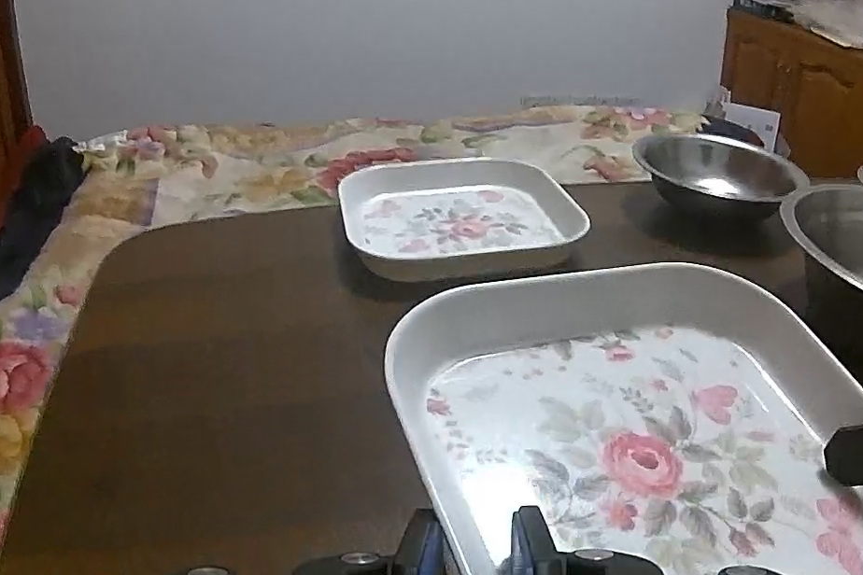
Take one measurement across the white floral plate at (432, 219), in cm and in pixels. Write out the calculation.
Actual size ≈ 15.4 cm
Edge pixels: (344, 226), (580, 208)
Size in the image = √((580 − 344)² + (226 − 208)²) = 237 px
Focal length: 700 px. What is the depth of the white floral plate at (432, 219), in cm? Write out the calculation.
Distance from the camera = focal length × actual size ÷ size in the image = 700 × 15.4 ÷ 237 = 45.5 cm
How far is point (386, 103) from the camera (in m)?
2.150
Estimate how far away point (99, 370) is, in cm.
32.3
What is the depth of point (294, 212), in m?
0.473
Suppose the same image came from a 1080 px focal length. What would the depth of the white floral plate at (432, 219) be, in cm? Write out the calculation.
Distance from the camera = focal length × actual size ÷ size in the image = 1080 × 15.4 ÷ 237 = 70.2 cm
